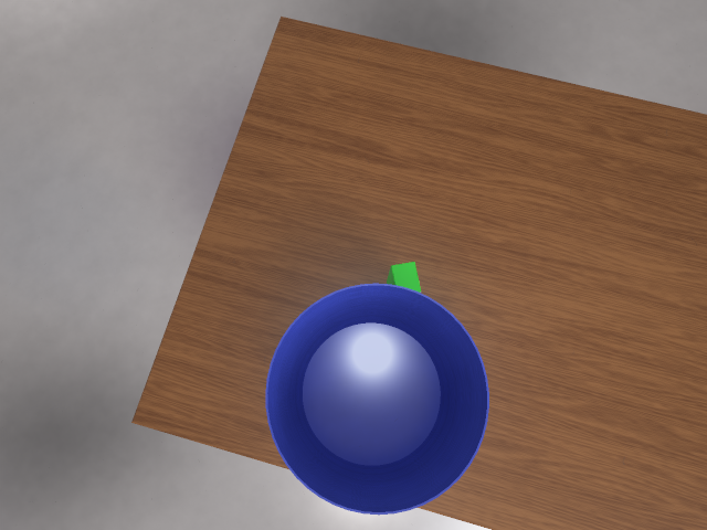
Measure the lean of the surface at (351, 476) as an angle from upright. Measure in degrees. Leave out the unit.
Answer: 7
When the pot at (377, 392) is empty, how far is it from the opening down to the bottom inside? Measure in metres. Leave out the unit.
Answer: 0.141
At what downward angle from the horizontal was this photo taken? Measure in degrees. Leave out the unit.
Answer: 76
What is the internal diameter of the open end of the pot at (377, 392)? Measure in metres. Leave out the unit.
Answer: 0.164
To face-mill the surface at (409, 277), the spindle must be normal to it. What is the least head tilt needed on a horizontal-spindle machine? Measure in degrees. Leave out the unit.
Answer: 90
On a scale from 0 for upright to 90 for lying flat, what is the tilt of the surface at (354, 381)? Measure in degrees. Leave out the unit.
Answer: 90
